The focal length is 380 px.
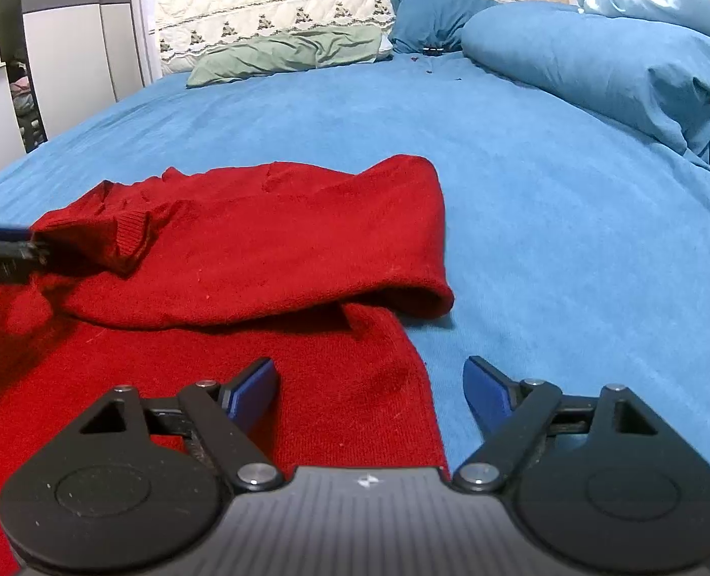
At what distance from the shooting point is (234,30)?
1152 millimetres

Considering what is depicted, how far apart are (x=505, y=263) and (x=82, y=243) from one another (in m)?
0.23

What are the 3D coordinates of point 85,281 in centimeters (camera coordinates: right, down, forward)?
(-14.8, -0.3, 16.7)

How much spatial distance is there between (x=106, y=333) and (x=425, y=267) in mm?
149

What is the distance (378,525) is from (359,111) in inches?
21.08

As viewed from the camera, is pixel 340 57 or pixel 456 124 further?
pixel 340 57

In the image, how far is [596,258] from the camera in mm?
180

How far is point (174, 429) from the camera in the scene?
8.4cm

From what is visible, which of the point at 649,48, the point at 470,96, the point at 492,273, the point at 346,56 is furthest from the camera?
the point at 346,56

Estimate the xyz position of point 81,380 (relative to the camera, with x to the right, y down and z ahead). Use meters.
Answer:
(-0.119, 0.040, 0.128)

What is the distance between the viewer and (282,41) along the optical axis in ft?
3.20

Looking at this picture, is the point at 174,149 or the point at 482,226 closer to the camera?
the point at 482,226

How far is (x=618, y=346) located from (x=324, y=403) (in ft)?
0.40

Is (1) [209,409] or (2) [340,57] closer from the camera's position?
(1) [209,409]

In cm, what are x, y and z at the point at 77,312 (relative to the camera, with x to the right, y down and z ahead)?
(-14.2, 1.3, 15.4)

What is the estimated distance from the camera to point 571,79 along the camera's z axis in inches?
16.15

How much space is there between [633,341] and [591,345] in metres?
0.02

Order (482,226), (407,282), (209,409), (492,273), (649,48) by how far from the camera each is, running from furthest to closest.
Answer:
(649,48)
(482,226)
(492,273)
(407,282)
(209,409)

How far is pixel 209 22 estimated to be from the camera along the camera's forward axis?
1132 millimetres

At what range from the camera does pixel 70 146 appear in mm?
592

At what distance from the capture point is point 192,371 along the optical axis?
0.436ft

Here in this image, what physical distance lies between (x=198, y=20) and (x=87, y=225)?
149.6 cm

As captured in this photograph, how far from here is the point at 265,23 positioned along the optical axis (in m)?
1.14
